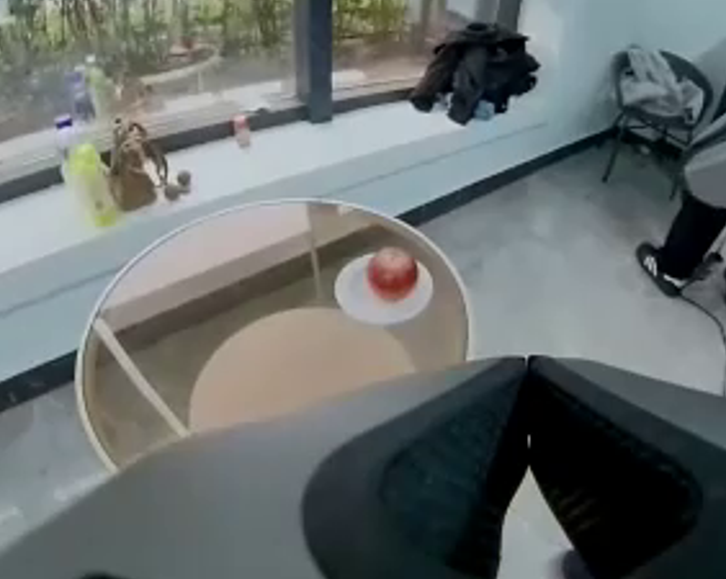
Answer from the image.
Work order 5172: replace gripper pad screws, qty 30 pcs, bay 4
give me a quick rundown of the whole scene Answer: It's a bright room with a pale floor and a long white window ledge looking out onto greenery. A round glass-topped table stands in front of the ledge, with bottles and dark clothing placed along the sill. Part of a person is visible at the right edge.
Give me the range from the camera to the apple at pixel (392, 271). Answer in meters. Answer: 0.67 m
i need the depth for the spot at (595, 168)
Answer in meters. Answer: 1.93 m
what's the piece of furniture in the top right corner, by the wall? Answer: A dark chair
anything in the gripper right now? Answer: No, nothing visible in it
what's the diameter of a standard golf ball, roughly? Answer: About 43 mm
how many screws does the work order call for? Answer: 30 pcs
